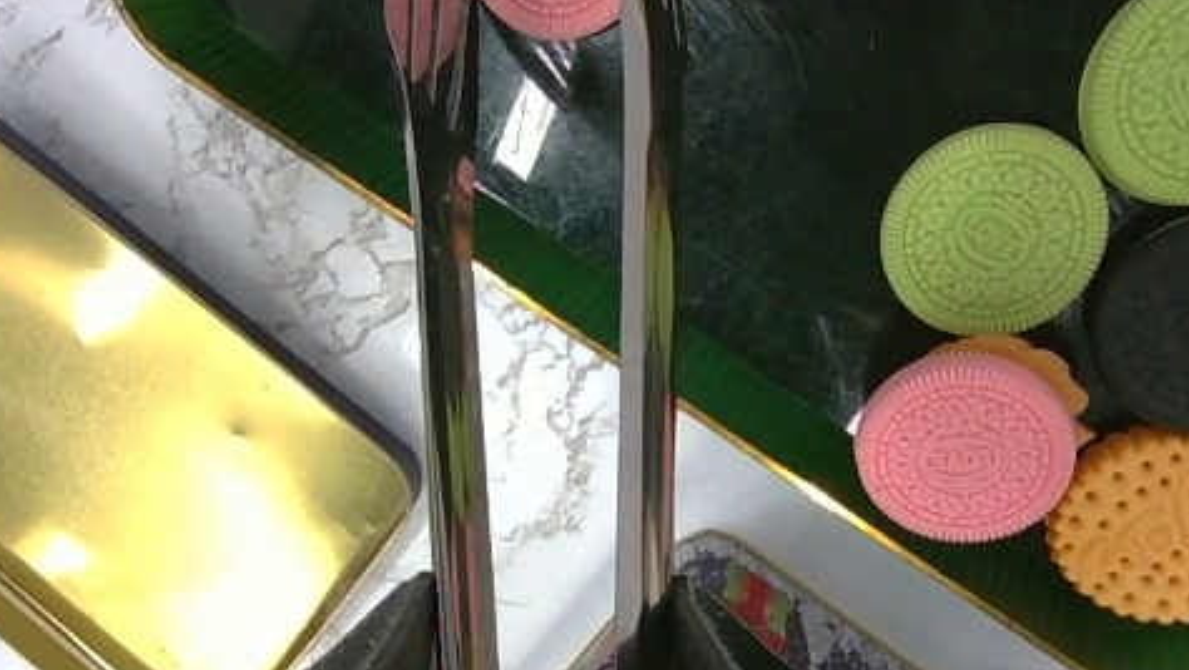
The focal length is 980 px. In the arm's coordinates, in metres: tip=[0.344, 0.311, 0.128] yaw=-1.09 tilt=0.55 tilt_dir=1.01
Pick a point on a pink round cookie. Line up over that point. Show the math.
Pink round cookie: pixel (964, 435)
Spot straight below the gripper: (668, 415)
Gap right in the picture ≈ 0.064 m
Gap up in the picture ≈ 0.002 m
Picture right, in the arm's axes = (cos(yaw), sin(yaw)) = (cos(-1.09), sin(-1.09)) = (0.462, -0.887)
Picture up, in the arm's axes = (-sin(yaw), cos(yaw)) = (0.887, 0.462)
Move = gap right × picture right + gap up × picture up = 0.064 × (0.462, -0.887) + 0.002 × (0.887, 0.462) = (0.031, -0.056) m
New position = tip + move = (0.344, 0.311) + (0.031, -0.056) = (0.375, 0.255) m
Length of the move = √(0.031² + (-0.056)²) = 0.064 m
Lined up before moving (within 0.02 m)? 0.064 ≥ 0.02, so no
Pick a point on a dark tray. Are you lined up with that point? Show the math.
Dark tray: pixel (876, 8)
Spot straight below the gripper: (668, 415)
Gap right in the picture ≈ 0.037 m
Gap up in the picture ≈ 0.087 m
Picture right, in the arm's axes = (cos(yaw), sin(yaw)) = (cos(-1.09), sin(-1.09)) = (0.462, -0.887)
Picture up, in the arm's axes = (-sin(yaw), cos(yaw)) = (0.887, 0.462)
Move = gap right × picture right + gap up × picture up = 0.037 × (0.462, -0.887) + 0.087 × (0.887, 0.462) = (0.094, 0.007) m
New position = tip + move = (0.344, 0.311) + (0.094, 0.007) = (0.438, 0.318) m
Length of the move = √(0.094² + 0.007²) = 0.094 m
Lined up (within 0.02 m)? 0.094 ≥ 0.02, so no
